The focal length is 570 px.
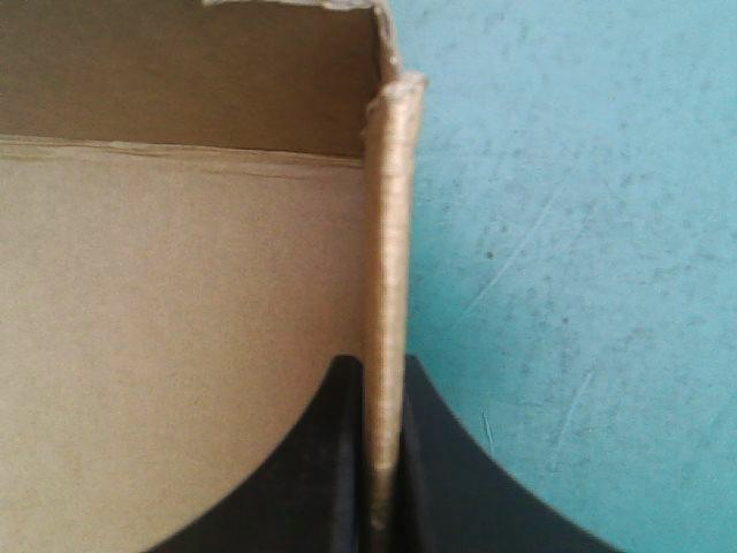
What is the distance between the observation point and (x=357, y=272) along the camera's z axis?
15.4 cm

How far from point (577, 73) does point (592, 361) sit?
0.085m

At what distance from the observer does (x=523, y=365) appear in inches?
6.78

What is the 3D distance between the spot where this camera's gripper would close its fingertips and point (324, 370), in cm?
4.0

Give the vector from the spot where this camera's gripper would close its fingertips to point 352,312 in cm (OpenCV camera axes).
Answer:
(-0.5, -1.5, 3.4)

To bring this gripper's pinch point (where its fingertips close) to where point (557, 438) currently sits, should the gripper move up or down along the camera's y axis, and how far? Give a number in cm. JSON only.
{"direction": "down", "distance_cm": 2.5}

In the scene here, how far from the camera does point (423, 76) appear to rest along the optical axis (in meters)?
0.165

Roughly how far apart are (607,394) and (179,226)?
133mm

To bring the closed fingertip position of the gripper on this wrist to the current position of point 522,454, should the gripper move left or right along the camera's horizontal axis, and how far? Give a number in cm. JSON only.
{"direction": "right", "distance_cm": 4.6}

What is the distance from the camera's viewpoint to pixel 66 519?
0.175 metres

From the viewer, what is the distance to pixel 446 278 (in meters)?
0.171

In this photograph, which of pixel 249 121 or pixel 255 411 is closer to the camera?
pixel 249 121

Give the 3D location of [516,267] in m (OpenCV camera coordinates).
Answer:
(0.045, 0.005, 0.170)

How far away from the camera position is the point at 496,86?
6.57 inches

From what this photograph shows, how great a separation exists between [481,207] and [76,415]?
0.440 ft

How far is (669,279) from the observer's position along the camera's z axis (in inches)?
6.62

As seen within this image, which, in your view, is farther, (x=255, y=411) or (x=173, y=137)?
(x=255, y=411)

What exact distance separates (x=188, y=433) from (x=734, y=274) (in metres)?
0.166

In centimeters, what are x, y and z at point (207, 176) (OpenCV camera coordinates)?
(-4.2, -1.9, 15.1)

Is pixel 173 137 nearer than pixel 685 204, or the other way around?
pixel 173 137

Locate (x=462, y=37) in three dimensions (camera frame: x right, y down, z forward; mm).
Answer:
(28, -62, 166)

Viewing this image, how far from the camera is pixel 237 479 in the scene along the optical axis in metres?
0.170

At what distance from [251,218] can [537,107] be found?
88mm

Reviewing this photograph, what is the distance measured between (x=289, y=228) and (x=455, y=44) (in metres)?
0.073

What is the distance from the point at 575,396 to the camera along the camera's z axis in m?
0.172
